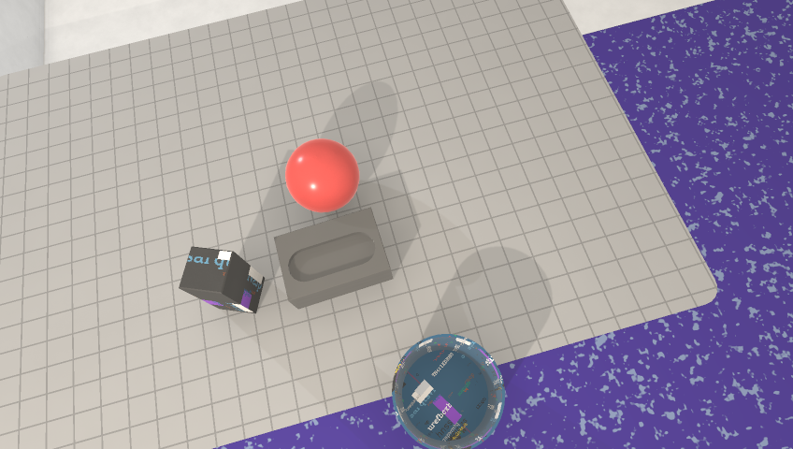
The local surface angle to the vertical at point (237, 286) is 0 degrees.
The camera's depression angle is 68 degrees.
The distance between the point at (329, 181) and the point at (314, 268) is 64 mm.
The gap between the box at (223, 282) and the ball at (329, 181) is 58 mm.
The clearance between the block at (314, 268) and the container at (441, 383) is 57 mm.
